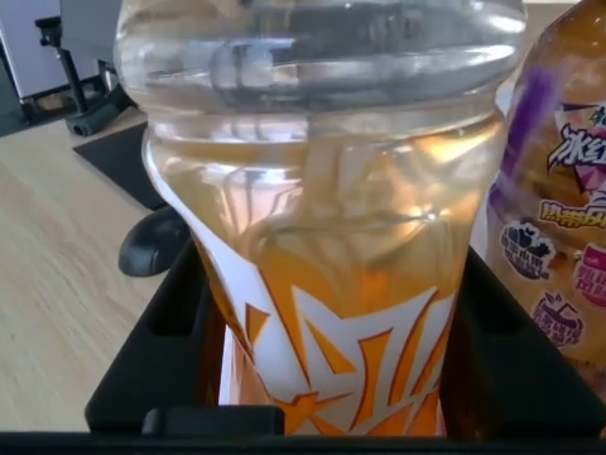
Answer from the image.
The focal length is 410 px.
> nearer the camera? the spot at column 524, row 327 or the spot at column 23, row 415
The spot at column 524, row 327
> nearer the camera? the spot at column 277, row 363 or the spot at column 14, row 336
The spot at column 277, row 363
> nearer the camera? the spot at column 18, row 369 or the spot at column 91, row 277
The spot at column 18, row 369
> How far does the camera sit from the spot at column 1, row 335?
28.0 centimetres
